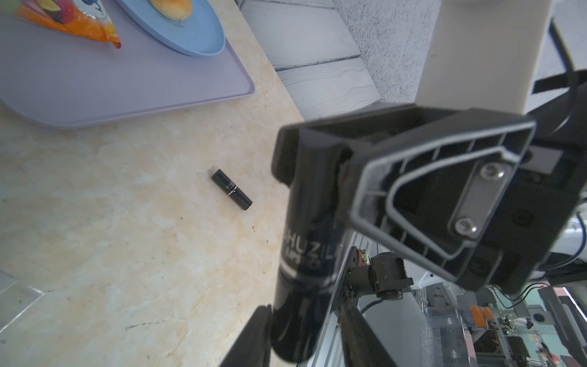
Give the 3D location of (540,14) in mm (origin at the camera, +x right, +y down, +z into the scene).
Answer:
(89, -64, 77)

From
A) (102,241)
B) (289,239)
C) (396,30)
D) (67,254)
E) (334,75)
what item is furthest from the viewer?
(334,75)

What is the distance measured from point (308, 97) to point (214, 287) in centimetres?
57.6

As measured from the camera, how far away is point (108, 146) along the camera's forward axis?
0.787 feet

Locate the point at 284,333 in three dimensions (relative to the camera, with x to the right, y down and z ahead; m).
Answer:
(-0.006, 0.049, 0.077)

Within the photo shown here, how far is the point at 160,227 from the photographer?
0.25 metres

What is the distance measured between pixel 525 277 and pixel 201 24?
1.814 feet

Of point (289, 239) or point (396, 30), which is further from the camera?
point (396, 30)

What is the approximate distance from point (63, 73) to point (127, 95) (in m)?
0.05

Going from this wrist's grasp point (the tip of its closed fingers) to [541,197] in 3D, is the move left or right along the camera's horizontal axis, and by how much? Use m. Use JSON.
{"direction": "right", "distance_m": 0.087}

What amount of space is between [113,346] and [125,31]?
14.62 inches

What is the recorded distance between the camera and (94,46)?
0.845ft

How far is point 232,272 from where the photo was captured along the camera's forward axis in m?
0.30

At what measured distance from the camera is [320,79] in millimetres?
629

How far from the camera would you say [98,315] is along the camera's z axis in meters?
0.19

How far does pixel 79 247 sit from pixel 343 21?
2.252ft

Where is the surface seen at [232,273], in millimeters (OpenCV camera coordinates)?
(-100, 109, 303)

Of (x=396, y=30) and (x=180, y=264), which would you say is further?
(x=396, y=30)

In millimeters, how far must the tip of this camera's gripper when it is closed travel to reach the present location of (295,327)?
21

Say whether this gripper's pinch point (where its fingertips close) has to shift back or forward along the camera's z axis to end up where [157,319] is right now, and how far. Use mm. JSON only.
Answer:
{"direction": "forward", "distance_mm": 127}

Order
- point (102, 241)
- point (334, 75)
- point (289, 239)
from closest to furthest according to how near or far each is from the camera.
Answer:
point (289, 239) < point (102, 241) < point (334, 75)

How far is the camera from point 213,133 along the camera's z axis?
14.14 inches

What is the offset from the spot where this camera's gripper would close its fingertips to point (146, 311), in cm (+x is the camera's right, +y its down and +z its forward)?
(-16.4, 6.5, 12.2)

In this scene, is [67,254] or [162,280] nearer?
[67,254]

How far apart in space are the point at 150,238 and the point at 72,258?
6.2 centimetres

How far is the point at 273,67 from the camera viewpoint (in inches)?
25.32

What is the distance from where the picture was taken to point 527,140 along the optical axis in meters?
0.06
